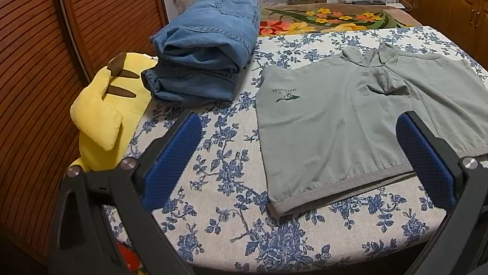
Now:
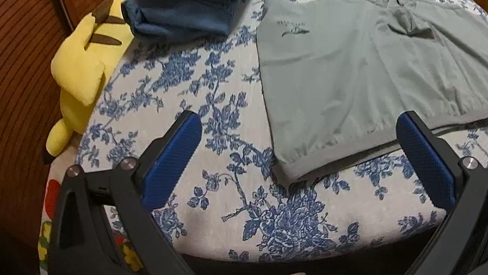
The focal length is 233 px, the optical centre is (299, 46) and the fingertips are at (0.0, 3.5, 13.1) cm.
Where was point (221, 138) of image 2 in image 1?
[230, 184]
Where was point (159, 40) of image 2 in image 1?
[175, 104]
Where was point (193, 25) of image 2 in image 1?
[203, 93]
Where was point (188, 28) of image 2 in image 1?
[199, 96]
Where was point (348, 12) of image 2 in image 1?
[334, 75]
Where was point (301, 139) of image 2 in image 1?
[288, 185]
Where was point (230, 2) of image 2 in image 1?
[233, 73]
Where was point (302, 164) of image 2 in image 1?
[288, 203]
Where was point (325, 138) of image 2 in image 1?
[305, 185]
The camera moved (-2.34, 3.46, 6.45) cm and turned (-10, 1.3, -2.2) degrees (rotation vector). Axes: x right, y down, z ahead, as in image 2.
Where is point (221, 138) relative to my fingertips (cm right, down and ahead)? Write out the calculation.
In image 1: (230, 184)
Lens distortion: too large to triangulate
Estimated depth: about 18.1 cm
Right of the camera: about -6.7 cm
Down from the camera: about 7.9 cm
Offset = (right, down, depth) - fingertips = (-6.7, 7.9, 18.1) - (0.0, 3.5, 13.1) = (-6.7, 4.4, 5.0) cm
Would closing now pinch that exact spot? no
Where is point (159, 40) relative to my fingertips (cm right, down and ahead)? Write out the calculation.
In image 1: (175, 104)
Lens distortion: too large to triangulate
Estimated depth: about 25.4 cm
Right of the camera: about -17.6 cm
Down from the camera: about -0.7 cm
Offset = (right, down, depth) - fingertips = (-17.6, -0.7, 25.4) - (0.0, 3.5, 13.1) = (-17.6, -4.2, 12.3) cm
Would closing now pinch that exact spot? no
